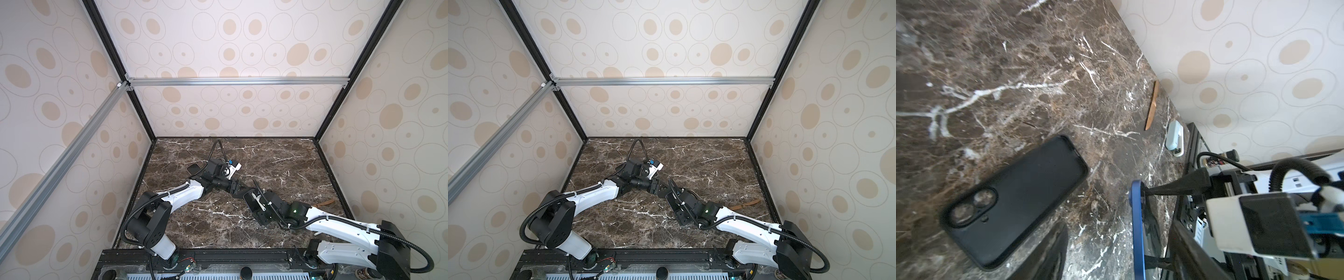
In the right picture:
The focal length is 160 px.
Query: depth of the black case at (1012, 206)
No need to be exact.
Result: 18 cm
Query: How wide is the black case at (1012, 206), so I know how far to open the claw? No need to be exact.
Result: 8 cm
